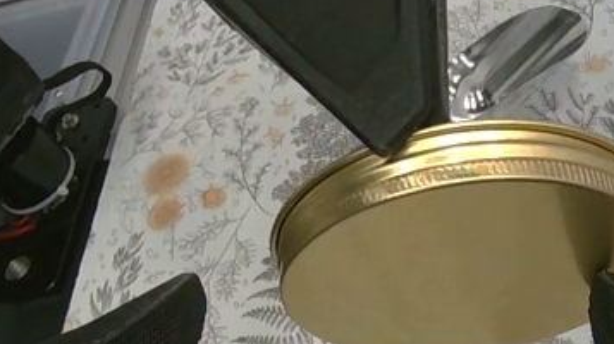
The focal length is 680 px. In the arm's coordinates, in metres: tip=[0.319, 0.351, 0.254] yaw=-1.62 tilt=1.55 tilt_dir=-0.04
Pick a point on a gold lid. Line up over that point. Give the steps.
Gold lid: pixel (463, 243)
Going straight down, the gripper lands at: (395, 287)
Offset right in the image ≈ 0.018 m
Offset up in the image ≈ -0.006 m (measured parallel to the ground, though from here the point appears above the landing spot)
Image right, in the arm's axes = (cos(yaw), sin(yaw)) = (cos(-1.62), sin(-1.62)) = (-0.049, -0.999)
Image up, in the arm's axes = (-sin(yaw), cos(yaw)) = (0.999, -0.049)
Move = offset right · image right + offset up · image up = 0.018 · (-0.049, -0.999) + (-0.006) · (0.999, -0.049) = (-0.007, -0.018) m
Goal = tip + move = (0.319, 0.351) + (-0.007, -0.018) = (0.312, 0.333) m
Distance to move = √((-0.007)² + (-0.018)²) = 0.019 m
Already lined up (within 0.02 m)? 0.019 < 0.02, so yes
